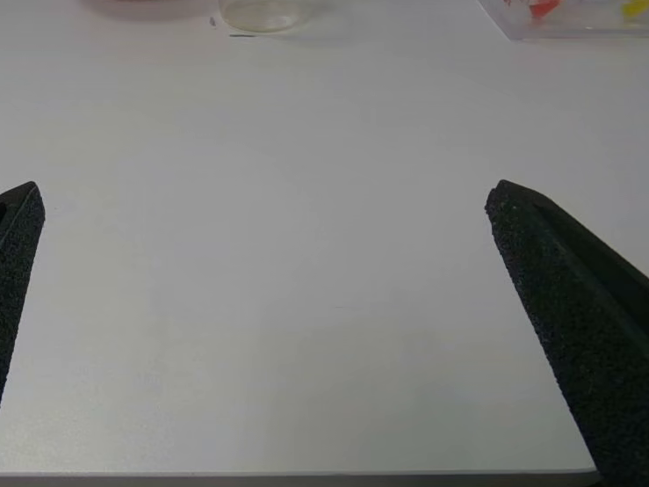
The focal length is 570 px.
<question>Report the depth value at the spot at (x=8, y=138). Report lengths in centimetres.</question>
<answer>It's 33.0 centimetres away.</answer>
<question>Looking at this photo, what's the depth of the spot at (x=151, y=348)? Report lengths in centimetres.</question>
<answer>Roughly 24.1 centimetres from the viewpoint.</answer>
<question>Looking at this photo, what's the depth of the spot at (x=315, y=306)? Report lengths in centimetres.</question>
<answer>Maybe 26.9 centimetres.</answer>
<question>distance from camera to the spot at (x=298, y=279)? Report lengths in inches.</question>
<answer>The camera is 10.9 inches from the spot at (x=298, y=279).</answer>
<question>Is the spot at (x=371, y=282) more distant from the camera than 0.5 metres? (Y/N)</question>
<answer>N.</answer>
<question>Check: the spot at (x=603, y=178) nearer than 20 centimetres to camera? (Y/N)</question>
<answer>N.</answer>
